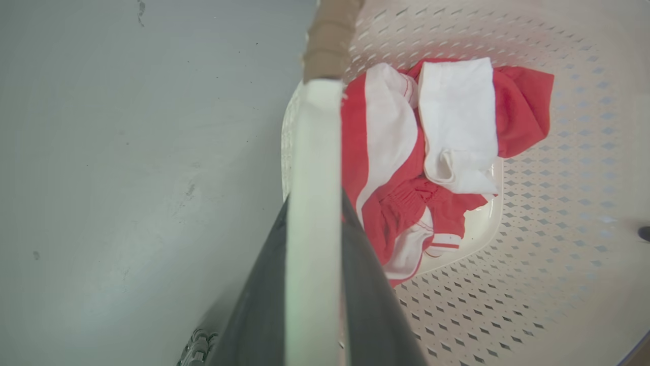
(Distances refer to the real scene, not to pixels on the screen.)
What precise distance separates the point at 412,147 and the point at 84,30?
19.98 inches

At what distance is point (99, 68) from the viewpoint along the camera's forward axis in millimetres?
368

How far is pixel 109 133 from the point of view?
37.1cm

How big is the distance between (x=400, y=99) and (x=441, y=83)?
0.042 meters

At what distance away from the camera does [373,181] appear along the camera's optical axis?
16.7 cm

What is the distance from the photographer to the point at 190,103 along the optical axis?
389 mm

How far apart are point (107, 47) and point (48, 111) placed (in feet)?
0.431

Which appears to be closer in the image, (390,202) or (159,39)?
(390,202)

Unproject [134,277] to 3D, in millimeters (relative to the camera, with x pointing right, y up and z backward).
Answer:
(-287, -153, -367)

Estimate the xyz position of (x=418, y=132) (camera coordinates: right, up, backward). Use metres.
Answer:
(0.071, 0.033, -0.187)

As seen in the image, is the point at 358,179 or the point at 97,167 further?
the point at 97,167

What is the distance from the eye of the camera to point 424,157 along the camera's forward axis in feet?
0.636

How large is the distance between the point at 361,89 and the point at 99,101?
0.425 m

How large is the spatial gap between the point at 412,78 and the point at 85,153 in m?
0.466

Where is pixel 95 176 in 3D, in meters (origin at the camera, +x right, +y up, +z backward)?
(-0.345, 0.001, -0.365)

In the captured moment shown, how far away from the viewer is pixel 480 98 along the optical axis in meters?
0.197

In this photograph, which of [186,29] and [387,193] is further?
[186,29]

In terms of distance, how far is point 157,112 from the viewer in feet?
1.258

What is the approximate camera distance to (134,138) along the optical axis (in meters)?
0.377

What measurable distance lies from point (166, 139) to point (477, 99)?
41.1cm

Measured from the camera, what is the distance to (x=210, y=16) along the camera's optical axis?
399 mm
